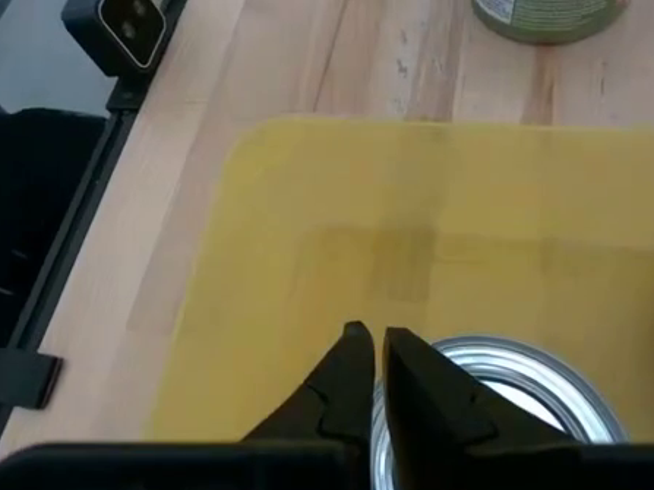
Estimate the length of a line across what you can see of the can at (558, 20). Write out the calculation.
Actual size ≈ 6.3 cm
Opposite edges: (483, 20), (613, 20)
Size in the image = 613 - 483 = 130 px
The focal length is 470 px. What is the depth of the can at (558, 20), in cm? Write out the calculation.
Depth = focal length × actual size / size in the image = 470 × 6.3 / 130 = 22.8 cm
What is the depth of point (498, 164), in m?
0.179
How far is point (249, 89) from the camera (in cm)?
27.2
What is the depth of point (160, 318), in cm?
22.7
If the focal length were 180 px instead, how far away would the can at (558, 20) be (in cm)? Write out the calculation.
Depth = focal length × actual size / size in the image = 180 × 6.3 / 130 = 8.7 cm
